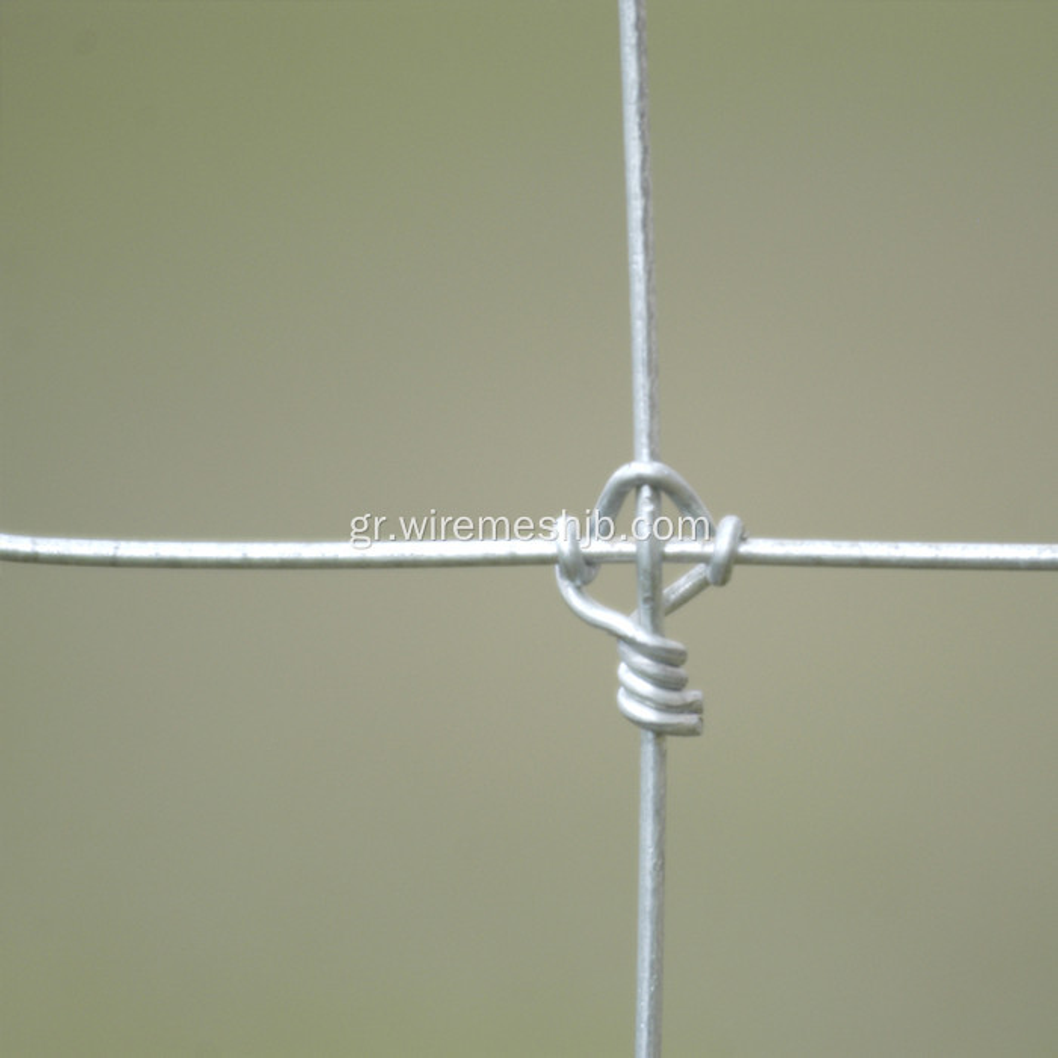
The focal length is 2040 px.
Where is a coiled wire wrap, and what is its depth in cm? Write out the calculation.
Pixel: (637, 644)
Opposite edges: (640, 463), (658, 732)
Size in pixels = √((658 − 640)² + (732 − 463)²) = 270 px
True size ≈ 2.8 cm
Depth = focal length × true size ÷ size in pixels = 2040 × 2.8 ÷ 270 = 21.2 cm
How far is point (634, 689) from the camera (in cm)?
21.2
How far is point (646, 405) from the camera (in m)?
0.21
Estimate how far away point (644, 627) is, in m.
0.21
